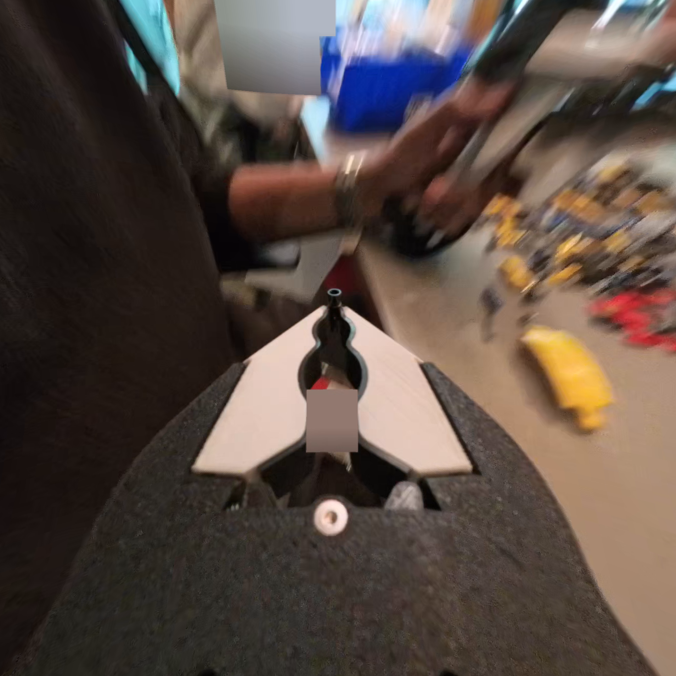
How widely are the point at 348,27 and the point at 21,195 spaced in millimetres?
723

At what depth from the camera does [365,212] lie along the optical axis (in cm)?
28.1

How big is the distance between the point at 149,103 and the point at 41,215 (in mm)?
115

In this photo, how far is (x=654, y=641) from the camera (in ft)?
0.331

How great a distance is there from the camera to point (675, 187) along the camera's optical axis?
1.202 ft

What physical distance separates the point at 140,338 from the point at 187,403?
44 millimetres

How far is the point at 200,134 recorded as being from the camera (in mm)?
897

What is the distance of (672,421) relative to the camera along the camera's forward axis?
15.6 cm

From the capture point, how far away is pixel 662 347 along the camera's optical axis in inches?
7.50

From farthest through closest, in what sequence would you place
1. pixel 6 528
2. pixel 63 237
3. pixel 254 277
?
pixel 254 277, pixel 63 237, pixel 6 528

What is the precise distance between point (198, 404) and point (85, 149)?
14.7 cm

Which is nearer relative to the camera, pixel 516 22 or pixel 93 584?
pixel 93 584

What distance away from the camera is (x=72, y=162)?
0.130m

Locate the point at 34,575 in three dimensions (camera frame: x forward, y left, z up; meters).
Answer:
(0.096, 0.101, -0.080)

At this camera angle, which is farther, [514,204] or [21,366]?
[514,204]

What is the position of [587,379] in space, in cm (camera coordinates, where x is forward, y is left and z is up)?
(15.8, -13.9, -2.4)

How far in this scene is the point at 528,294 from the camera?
221mm
